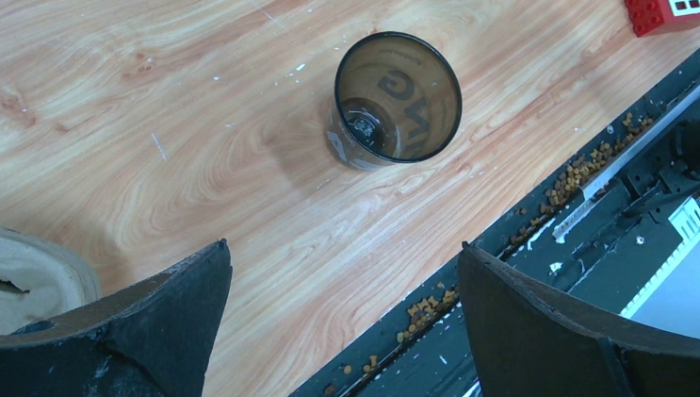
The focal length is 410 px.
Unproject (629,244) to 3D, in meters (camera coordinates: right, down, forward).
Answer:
(0.286, 0.047, 0.413)

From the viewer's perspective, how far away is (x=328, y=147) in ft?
1.128

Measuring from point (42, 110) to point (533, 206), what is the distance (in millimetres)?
433

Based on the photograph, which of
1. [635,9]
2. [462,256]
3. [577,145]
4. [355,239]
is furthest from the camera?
[635,9]

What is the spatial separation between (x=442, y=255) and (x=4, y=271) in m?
0.303

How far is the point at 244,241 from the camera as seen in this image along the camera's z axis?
1.032ft

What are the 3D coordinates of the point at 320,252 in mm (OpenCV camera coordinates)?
(-24, 44, 330)

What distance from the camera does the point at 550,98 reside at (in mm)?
419

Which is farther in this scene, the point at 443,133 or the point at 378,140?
the point at 378,140

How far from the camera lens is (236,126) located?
0.326 m

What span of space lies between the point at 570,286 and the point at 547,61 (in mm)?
230

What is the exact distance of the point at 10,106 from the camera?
0.931 ft

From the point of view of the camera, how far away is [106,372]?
70mm

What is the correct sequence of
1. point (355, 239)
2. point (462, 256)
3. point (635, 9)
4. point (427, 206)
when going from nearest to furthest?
point (462, 256)
point (355, 239)
point (427, 206)
point (635, 9)

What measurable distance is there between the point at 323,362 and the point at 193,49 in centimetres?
26.9

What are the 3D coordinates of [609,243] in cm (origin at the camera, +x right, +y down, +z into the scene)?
(26.1, 4.6, 40.8)

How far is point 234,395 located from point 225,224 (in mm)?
126

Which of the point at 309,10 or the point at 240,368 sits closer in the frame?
the point at 240,368

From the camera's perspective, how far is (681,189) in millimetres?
437

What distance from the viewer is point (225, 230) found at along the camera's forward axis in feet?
1.023

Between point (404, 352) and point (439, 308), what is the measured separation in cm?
5.4

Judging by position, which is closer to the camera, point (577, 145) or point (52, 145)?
point (52, 145)

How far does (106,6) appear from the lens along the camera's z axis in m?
0.312
